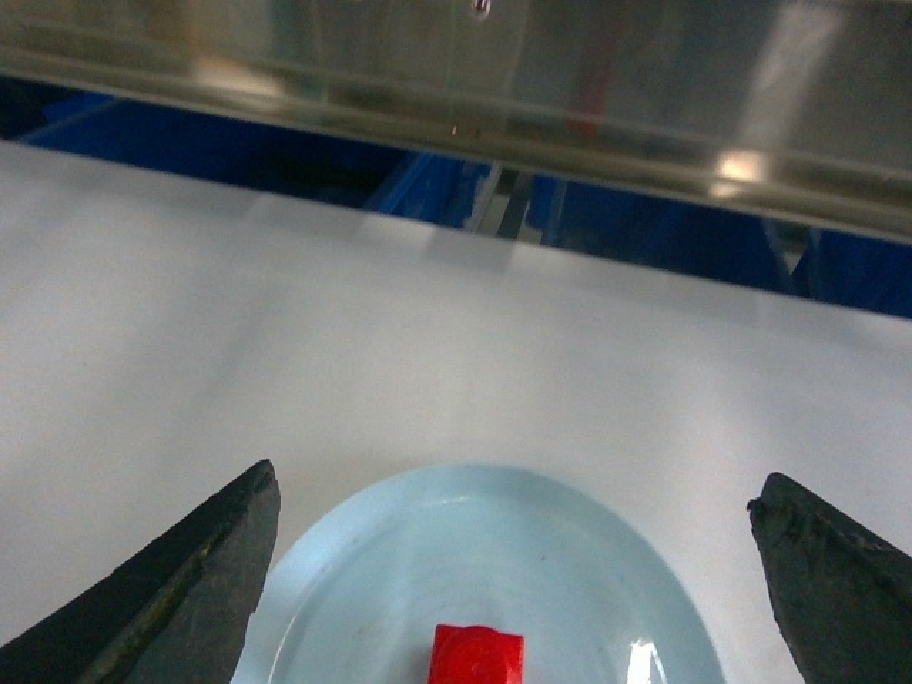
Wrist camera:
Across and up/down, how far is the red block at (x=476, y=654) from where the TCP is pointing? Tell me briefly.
Shift it 0.007 m left and 0.097 m down.
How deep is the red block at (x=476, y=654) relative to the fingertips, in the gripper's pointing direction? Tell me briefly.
It's 0.028 m.
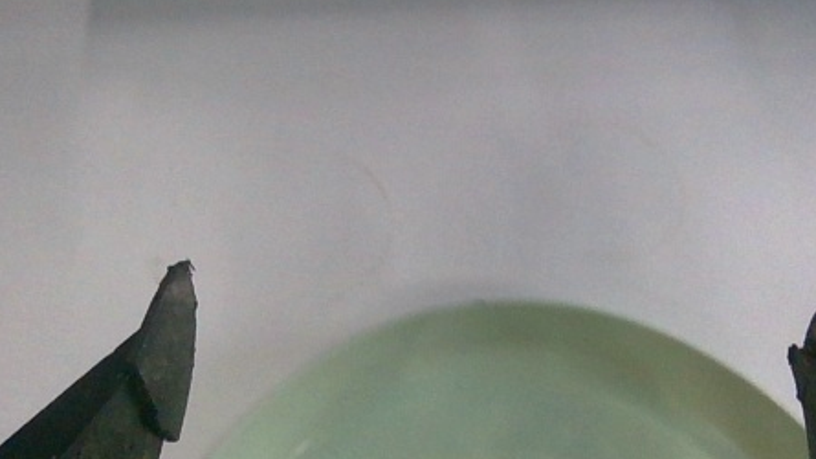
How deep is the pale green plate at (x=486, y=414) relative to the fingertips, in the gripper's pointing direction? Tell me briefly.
It's 0.064 m.
